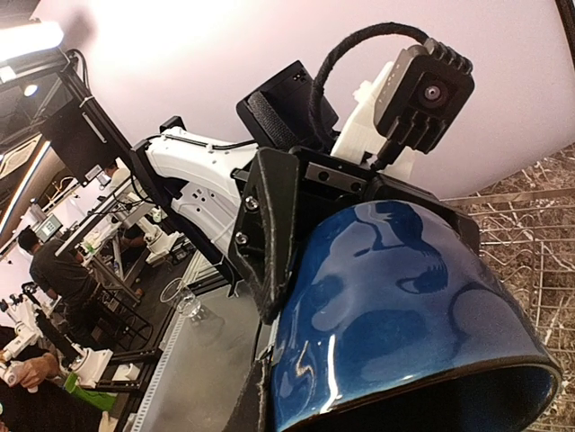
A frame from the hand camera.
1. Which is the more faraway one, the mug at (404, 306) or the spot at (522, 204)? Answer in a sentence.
Of the mug at (404, 306) and the spot at (522, 204), the one farther from the camera is the spot at (522, 204).
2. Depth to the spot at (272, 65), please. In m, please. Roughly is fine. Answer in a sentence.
The depth at the spot at (272, 65) is 0.5 m.
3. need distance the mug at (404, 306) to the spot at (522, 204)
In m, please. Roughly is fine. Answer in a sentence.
The estimated distance from the spot at (522, 204) to the mug at (404, 306) is 0.6 m.
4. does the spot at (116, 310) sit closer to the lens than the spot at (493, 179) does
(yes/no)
No
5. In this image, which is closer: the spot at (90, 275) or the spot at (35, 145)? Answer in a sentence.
Between the spot at (35, 145) and the spot at (90, 275), the nearer to the camera turns out to be the spot at (90, 275).
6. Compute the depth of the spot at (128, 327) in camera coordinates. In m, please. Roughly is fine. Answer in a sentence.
As far as I can tell, the spot at (128, 327) is 2.7 m from the camera.
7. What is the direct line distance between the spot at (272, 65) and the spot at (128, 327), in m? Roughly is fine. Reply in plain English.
Straight-line distance, the spot at (272, 65) to the spot at (128, 327): 3.0 m.
